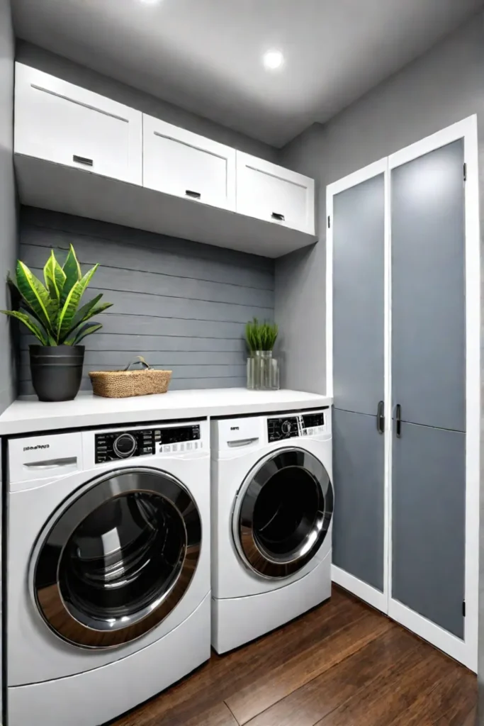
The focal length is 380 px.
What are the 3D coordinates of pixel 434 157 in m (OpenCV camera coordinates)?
(0.86, -0.92, 1.68)

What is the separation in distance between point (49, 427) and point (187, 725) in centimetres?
112

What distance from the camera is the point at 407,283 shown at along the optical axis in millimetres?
1773

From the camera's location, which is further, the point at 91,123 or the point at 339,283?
the point at 339,283

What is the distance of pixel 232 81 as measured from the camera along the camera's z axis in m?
1.96

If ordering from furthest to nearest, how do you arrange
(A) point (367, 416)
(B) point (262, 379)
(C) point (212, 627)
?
(B) point (262, 379), (A) point (367, 416), (C) point (212, 627)

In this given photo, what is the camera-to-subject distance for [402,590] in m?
1.79

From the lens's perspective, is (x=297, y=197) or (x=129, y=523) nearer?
(x=129, y=523)

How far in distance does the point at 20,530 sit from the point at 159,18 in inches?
80.6

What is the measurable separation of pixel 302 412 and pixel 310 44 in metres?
1.72

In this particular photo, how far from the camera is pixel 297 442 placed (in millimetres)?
1847

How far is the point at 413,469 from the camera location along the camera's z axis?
1.76 metres

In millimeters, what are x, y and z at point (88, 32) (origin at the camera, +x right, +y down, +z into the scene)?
(-687, -1477, 1688)

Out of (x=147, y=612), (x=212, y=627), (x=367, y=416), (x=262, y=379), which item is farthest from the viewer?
(x=262, y=379)

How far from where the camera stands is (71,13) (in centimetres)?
159

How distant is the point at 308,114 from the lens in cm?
223

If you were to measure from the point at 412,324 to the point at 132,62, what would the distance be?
1.86 m

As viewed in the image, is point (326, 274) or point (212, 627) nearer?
point (212, 627)

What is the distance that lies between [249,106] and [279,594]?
2.58 m

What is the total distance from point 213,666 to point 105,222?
2.21 metres

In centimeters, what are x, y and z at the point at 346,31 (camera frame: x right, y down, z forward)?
(46, -146, 166)

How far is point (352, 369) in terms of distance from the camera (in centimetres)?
206

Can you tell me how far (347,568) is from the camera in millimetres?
2080
